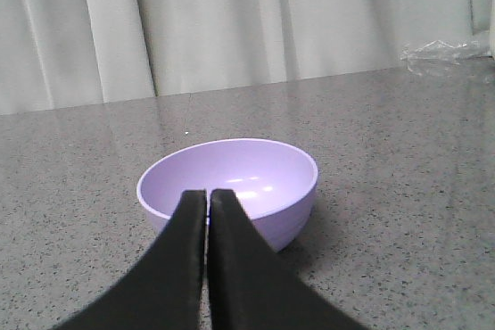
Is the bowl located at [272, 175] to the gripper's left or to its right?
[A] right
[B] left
A
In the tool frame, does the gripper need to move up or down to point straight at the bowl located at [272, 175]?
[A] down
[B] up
A
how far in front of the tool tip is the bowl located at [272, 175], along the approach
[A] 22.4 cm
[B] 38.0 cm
A
